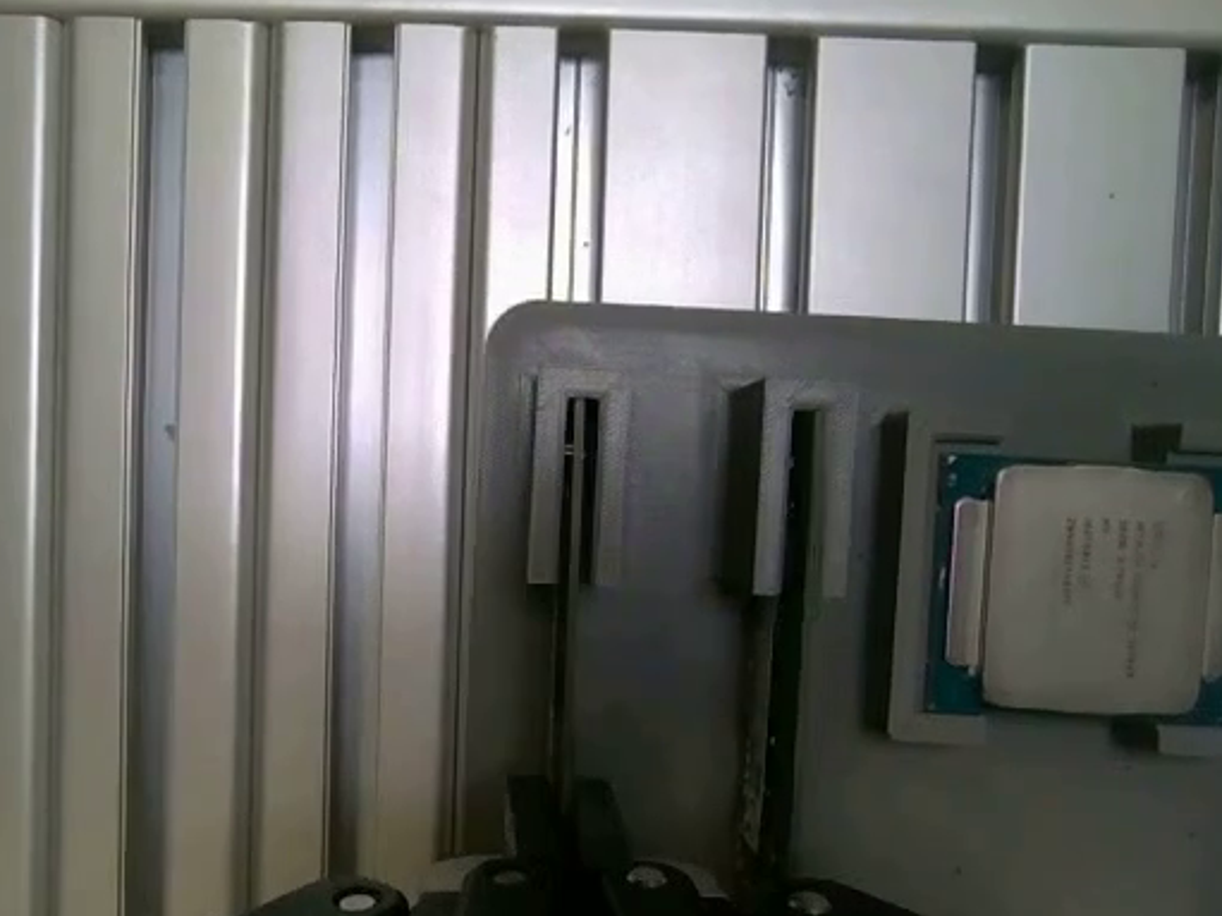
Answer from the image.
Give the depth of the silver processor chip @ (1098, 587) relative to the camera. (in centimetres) 15.6 cm.
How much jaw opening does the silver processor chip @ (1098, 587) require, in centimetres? 3.9 cm.
